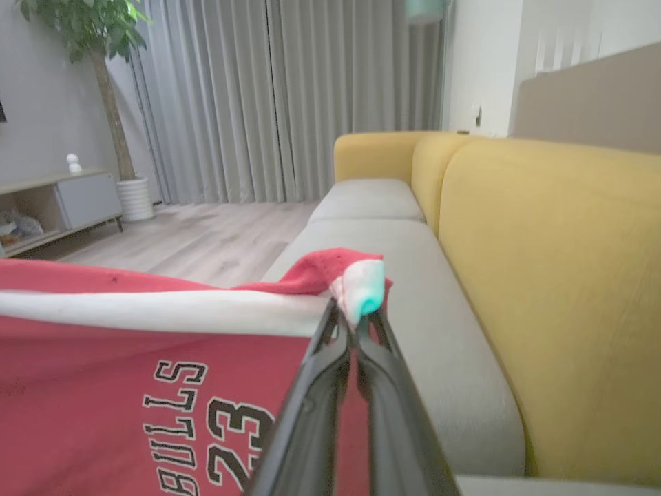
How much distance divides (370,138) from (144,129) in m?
2.366

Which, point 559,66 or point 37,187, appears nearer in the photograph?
point 559,66

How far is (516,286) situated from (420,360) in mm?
218

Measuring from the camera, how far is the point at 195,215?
3.228m

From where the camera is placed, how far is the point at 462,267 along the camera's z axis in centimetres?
96.3

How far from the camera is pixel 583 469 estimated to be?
1.337ft

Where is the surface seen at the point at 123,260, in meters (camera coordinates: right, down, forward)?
(-1.291, 0.079, 2.193)

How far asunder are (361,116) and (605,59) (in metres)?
2.619

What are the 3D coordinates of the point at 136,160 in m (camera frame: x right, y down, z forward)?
(-1.828, -0.817, 3.380)

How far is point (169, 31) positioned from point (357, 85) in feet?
5.839

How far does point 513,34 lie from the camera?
1418mm

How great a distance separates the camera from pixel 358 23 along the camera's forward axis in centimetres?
308.1

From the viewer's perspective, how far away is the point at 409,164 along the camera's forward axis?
253.0cm

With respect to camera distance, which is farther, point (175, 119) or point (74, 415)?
point (175, 119)

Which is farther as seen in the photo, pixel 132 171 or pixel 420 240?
pixel 132 171

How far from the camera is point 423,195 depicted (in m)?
1.733

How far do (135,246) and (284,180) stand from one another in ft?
5.257

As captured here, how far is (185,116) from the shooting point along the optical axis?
350.6 centimetres

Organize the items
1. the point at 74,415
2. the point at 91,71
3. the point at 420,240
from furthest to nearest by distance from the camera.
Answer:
the point at 91,71 → the point at 420,240 → the point at 74,415

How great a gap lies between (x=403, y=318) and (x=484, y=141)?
0.815m

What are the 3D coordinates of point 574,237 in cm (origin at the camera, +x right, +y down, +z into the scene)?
(32.9, -1.5, 44.0)

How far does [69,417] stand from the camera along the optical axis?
0.156 meters

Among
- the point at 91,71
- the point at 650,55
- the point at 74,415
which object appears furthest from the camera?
the point at 91,71
